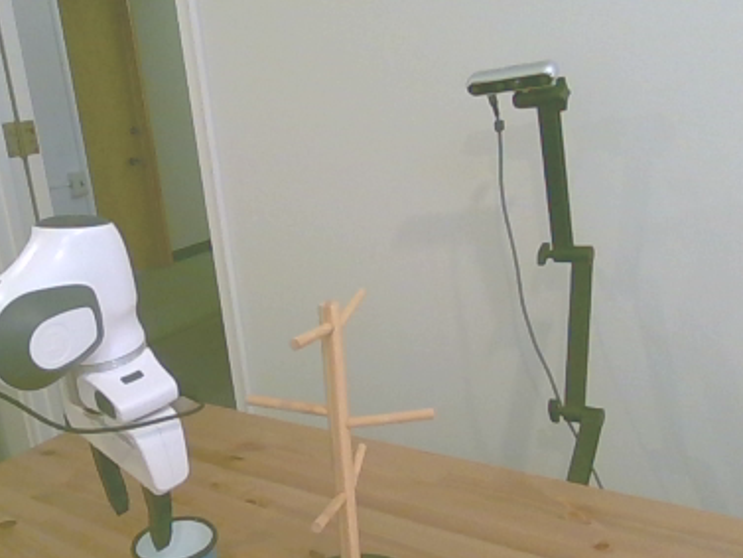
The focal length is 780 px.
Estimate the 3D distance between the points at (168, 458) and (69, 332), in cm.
15.3
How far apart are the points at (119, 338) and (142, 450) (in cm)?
10.6
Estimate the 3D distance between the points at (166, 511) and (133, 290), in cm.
23.0
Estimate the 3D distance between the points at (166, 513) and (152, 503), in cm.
2.6
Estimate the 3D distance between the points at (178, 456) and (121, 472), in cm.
16.0
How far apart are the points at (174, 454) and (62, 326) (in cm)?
16.4
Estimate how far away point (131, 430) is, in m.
0.706
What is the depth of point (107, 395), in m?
0.706
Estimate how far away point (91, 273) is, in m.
0.688
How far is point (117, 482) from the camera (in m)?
0.857
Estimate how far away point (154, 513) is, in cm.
77.7
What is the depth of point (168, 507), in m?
0.786
